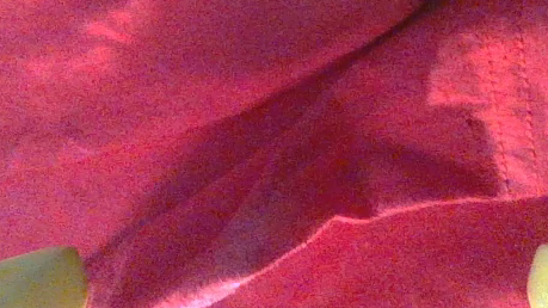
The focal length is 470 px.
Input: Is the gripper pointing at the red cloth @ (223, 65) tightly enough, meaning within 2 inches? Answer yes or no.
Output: Yes
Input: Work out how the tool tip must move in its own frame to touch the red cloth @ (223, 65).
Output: Left: 0.9 inches / up: 0.9 inches / forward: 1.9 inches
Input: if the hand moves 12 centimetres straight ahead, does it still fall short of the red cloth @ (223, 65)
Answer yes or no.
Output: No
